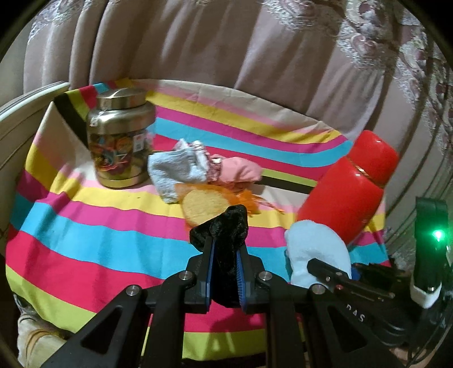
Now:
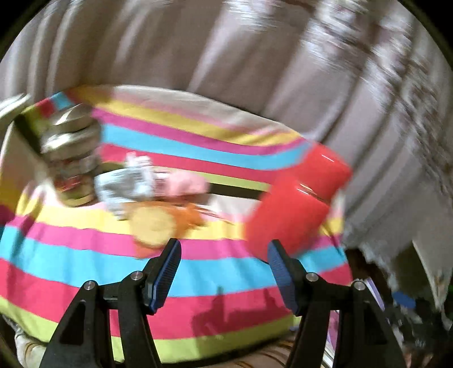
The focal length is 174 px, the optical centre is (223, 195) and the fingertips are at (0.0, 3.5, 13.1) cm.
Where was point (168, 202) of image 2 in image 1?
[222, 187]
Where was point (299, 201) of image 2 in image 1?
[354, 185]
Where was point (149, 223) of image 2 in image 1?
[203, 206]
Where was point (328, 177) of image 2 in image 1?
[381, 159]
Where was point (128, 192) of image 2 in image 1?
[180, 174]
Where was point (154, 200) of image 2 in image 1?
[208, 184]
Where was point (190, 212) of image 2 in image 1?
[246, 198]
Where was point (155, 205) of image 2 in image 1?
[210, 189]
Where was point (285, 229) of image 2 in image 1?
[339, 217]
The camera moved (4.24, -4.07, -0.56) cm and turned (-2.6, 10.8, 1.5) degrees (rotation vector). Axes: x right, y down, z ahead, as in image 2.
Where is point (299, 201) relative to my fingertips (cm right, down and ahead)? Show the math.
Match in image 1: (354, 185)
Lens distortion: too large to triangulate
Estimated depth ≈ 23.8 cm
Right of the camera ≈ 11.2 cm
Down from the camera ≈ 0.9 cm
From the fingertips = (right, down, depth) − fingertips = (11.2, 0.9, 23.8) − (0.0, 3.5, 13.1) = (11.2, -2.6, 10.7) cm
Between the fingers? no
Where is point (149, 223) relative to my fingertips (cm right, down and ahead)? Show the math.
Match in image 1: (203, 206)
Lens distortion: too large to triangulate
Estimated depth ≈ 26.5 cm
Right of the camera ≈ -12.1 cm
Down from the camera ≈ 4.7 cm
From the fingertips = (right, down, depth) − fingertips = (-12.1, 4.7, 26.5) − (0.0, 3.5, 13.1) = (-12.1, 1.2, 13.4) cm
Between the fingers? no
